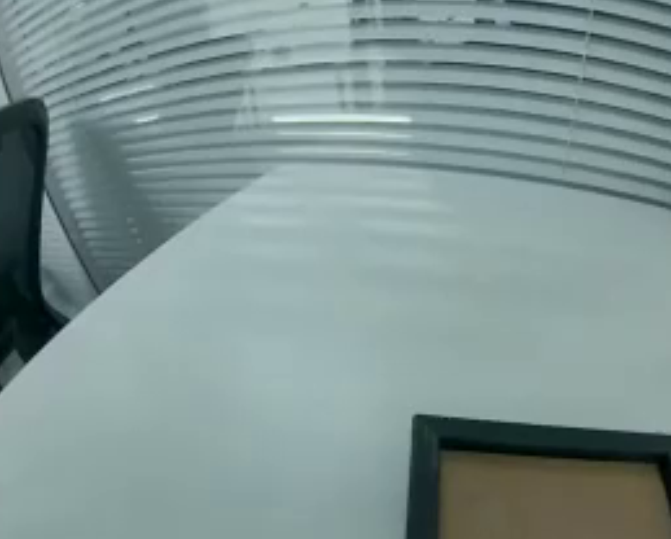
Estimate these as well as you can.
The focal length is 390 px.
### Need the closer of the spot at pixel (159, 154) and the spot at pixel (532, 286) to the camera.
The spot at pixel (532, 286).

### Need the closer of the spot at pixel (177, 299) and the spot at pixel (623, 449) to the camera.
The spot at pixel (623, 449).

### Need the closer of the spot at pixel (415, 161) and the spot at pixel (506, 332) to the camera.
The spot at pixel (506, 332).

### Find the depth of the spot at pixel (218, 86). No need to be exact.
552 millimetres.

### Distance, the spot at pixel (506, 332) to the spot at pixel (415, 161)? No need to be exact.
333 millimetres.

